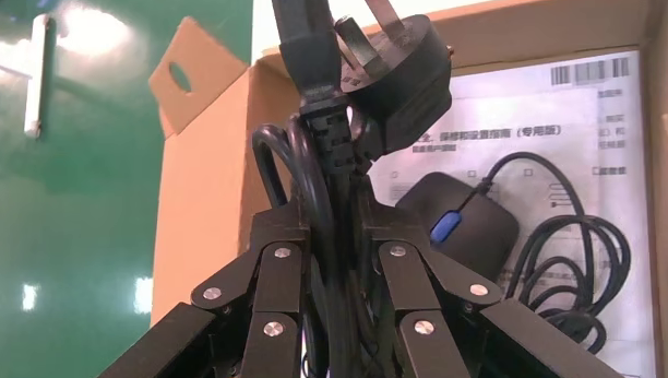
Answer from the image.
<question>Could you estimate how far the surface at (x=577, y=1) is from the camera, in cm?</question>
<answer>19.6</answer>
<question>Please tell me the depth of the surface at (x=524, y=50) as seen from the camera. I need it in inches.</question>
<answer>9.4</answer>
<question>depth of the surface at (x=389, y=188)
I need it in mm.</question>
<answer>270</answer>
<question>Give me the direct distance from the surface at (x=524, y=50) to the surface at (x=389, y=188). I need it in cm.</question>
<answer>9.7</answer>
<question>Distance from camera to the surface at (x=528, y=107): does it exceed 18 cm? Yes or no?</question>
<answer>yes</answer>
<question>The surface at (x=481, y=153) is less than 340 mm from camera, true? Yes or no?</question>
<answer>yes</answer>
